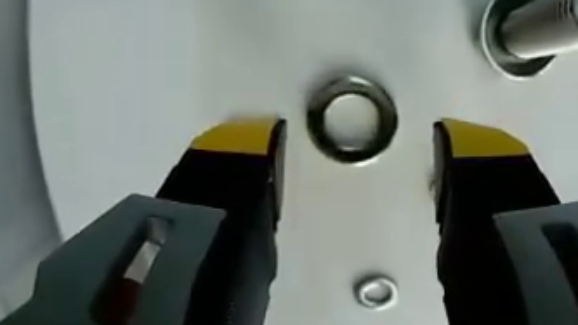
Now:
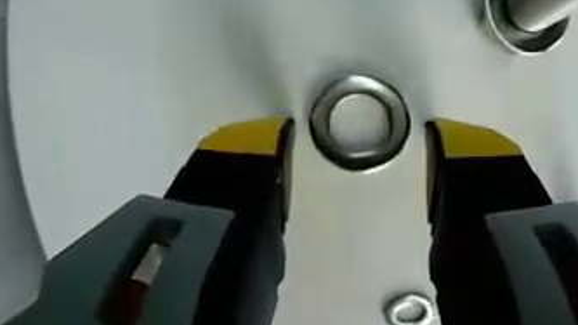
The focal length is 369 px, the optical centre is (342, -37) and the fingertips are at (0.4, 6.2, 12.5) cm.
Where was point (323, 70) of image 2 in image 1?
[321, 70]
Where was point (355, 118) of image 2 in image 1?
[349, 115]
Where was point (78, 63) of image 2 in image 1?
[95, 45]
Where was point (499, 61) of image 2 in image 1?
[487, 80]
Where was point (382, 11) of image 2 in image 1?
[384, 20]
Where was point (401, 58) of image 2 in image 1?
[397, 65]
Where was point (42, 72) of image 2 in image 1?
[60, 50]
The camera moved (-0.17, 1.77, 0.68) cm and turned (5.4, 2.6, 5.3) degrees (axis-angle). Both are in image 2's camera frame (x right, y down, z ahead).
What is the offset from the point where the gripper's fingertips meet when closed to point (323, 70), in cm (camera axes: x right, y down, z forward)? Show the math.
Match in image 1: (321, 70)
Lens distortion: small
With the camera's turn undone = (321, 70) rotated by (-5.4, -2.6, -5.3) degrees = (315, 112)
Disparity in y = 112 - 70 = 42 px
Pixels from centre = 112 - (-37) = 149 px
Depth = (focal length · move down - pixels from centre · move ahead) / disparity = (369 · 1.77 - 149 · 0.68) / 42 = (653.13 - 101.32) / 42 = 551.81 / 42 = 13.1 cm
Right of the camera = (x - centre x) · depth / focal length = (323 - 342) · 13.1 / 369 = -0.7 cm
Down from the camera = (y - centre y) · depth / focal length = (70 - (-37)) · 13.1 / 369 = 3.8 cm
From the fingertips = (right, down, depth) - fingertips = (-0.7, 3.8, 13.1) - (0.4, 6.2, 12.5) = (-1.1, -2.4, 0.6) cm
Between the fingers? no
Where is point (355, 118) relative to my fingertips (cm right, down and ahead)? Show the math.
Match in image 1: (349, 115)
Lens distortion: small
With the camera's turn undone = (349, 115) rotated by (-5.4, -2.6, -5.3) degrees = (348, 157)
Disparity in y = 157 - 118 = 39 px
Pixels from centre = 157 - (-37) = 194 px
Depth = (focal length · move down - pixels from centre · move ahead) / disparity = (369 · 1.77 - 194 · 0.68) / 39 = (653.13 - 131.92) / 39 = 521.21 / 39 = 13.4 cm
Right of the camera ≈ 0.5 cm
Down from the camera ≈ 6.0 cm
From the fingertips = (right, down, depth) - fingertips = (0.5, 6.0, 13.4) - (0.4, 6.2, 12.5) = (0.1, -0.2, 0.9) cm
Between the fingers? maybe
